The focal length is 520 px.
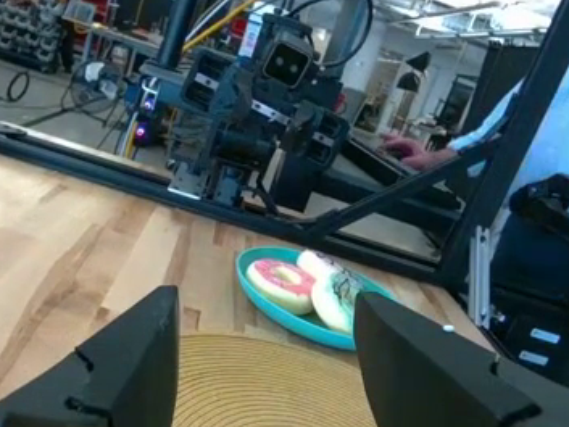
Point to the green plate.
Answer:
(297,323)

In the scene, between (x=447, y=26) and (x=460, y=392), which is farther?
(x=447, y=26)

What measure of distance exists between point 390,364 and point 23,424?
0.221 ft

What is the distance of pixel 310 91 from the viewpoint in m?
0.600

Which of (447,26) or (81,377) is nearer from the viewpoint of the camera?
(81,377)

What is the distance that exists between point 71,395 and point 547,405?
5.7 centimetres

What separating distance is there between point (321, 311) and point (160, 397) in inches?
16.64

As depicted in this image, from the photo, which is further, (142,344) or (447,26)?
(447,26)

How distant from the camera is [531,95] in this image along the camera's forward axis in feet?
2.367

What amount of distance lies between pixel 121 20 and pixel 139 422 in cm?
407.4

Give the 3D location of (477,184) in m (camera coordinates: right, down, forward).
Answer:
(0.272, -0.041, 0.778)

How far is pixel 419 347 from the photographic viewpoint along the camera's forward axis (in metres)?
0.082

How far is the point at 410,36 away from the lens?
3896 mm

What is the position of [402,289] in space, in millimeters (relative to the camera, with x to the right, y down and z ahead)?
(150, 99, 698)

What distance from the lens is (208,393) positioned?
333 mm

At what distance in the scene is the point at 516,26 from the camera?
378.1cm

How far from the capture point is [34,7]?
3.665m

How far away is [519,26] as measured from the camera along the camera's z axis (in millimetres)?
3774
